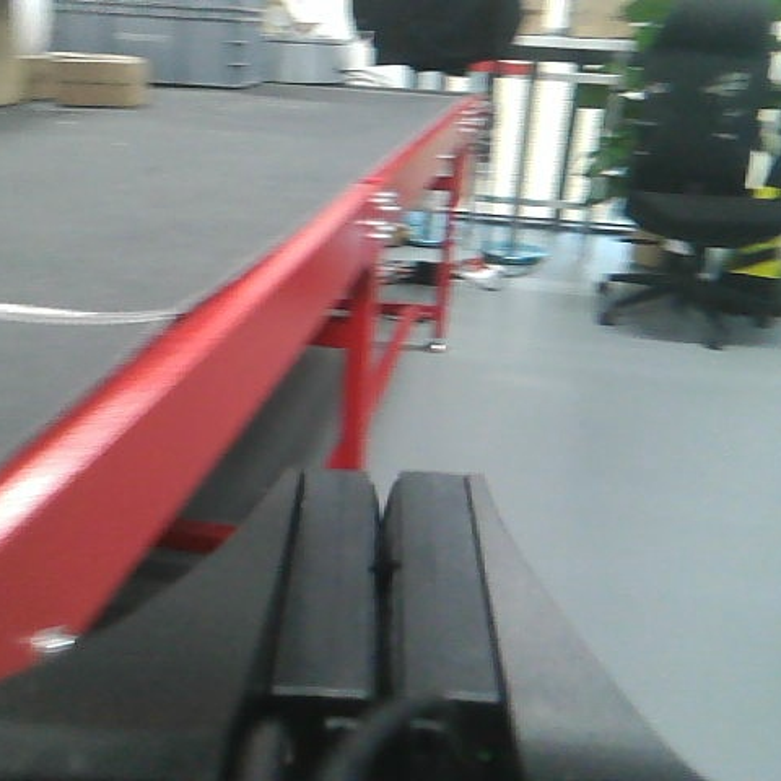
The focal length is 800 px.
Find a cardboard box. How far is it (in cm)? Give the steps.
Location: (88, 80)
Edge pixels: (54, 80), (148, 80)
Apparent span = 148 - 54 = 94 px
Real span ~ 18.0 cm
Depth = focal length * real span / apparent span = 800 * 18.0 / 94 = 153.2 cm
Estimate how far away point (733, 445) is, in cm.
211.1
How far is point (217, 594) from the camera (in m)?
0.088
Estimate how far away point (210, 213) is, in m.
0.821
